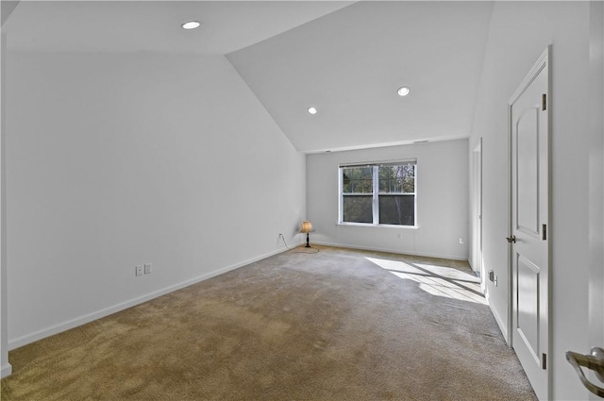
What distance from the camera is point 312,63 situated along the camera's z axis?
13.0 feet

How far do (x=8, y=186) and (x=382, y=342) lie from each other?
3385 mm

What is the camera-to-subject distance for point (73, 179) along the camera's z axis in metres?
2.68

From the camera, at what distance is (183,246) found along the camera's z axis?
3.80m

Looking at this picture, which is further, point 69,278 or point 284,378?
point 69,278

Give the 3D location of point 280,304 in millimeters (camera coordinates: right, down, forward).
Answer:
(-248, 1214, 3240)

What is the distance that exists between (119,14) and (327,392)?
3.07 metres

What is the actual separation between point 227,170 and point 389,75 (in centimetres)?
280

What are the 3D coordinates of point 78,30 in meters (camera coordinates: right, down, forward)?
(-1.78, -1.35, 2.21)

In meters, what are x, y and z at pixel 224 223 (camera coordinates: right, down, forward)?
(-1.25, 0.36, 4.44)

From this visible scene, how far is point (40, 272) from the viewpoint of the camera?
8.09ft

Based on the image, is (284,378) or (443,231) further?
(443,231)

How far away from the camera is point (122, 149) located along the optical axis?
10.1ft

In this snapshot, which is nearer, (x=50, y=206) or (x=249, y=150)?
(x=50, y=206)

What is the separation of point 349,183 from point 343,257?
1.85 metres

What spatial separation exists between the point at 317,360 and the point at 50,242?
259 centimetres

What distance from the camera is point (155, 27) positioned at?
8.13 ft

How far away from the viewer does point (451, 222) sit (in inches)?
209

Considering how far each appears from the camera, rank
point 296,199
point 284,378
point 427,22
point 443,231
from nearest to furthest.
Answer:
1. point 284,378
2. point 427,22
3. point 443,231
4. point 296,199

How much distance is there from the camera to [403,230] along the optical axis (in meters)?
5.79

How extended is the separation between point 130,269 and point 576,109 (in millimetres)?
3927

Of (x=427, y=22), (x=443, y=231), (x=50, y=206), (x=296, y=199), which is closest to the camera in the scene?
(x=50, y=206)

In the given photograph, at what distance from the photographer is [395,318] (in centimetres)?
285
